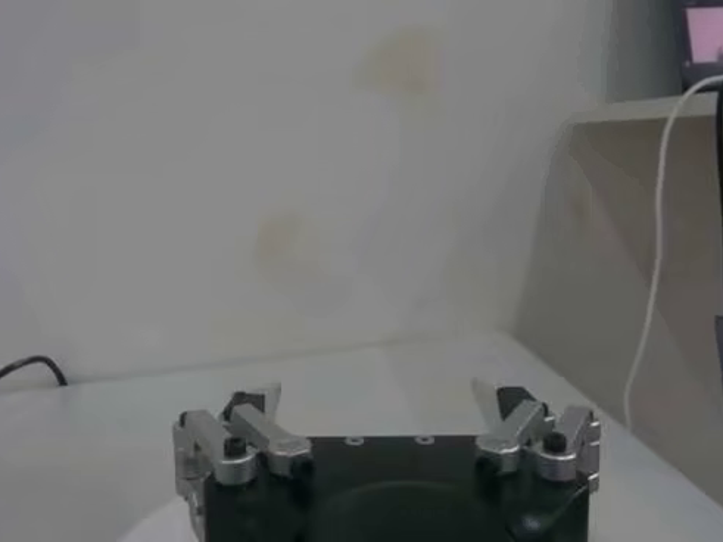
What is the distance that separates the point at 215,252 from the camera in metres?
0.52

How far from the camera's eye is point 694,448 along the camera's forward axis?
0.70 m

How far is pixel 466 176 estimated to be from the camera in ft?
1.81

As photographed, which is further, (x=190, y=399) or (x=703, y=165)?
(x=703, y=165)

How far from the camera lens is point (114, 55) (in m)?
0.46

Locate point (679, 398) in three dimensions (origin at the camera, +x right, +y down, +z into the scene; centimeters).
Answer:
(44.4, 17.8, 67.8)

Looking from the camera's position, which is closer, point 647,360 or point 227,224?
point 227,224

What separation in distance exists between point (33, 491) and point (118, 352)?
0.18m

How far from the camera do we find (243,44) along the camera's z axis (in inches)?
18.89

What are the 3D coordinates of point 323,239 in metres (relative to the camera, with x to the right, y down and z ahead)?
(-0.043, -0.035, 0.540)

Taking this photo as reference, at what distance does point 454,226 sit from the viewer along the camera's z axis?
0.56 meters

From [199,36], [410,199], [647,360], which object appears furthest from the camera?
[647,360]

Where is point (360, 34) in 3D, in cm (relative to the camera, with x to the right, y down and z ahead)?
(-0.2, -24.0, 49.7)

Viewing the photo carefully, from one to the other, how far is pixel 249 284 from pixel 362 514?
0.43 meters

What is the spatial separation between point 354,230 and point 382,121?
0.12 meters

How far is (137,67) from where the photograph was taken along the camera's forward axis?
18.44 inches

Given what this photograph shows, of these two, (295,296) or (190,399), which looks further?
(295,296)

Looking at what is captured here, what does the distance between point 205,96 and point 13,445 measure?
0.37m

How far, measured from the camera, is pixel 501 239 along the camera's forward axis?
22.82 inches

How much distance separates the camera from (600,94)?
0.56 meters

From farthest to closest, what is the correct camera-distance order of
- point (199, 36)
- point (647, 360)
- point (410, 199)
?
point (647, 360) > point (410, 199) > point (199, 36)

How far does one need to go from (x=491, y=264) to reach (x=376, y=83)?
0.24 meters

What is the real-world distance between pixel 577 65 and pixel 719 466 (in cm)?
60.2
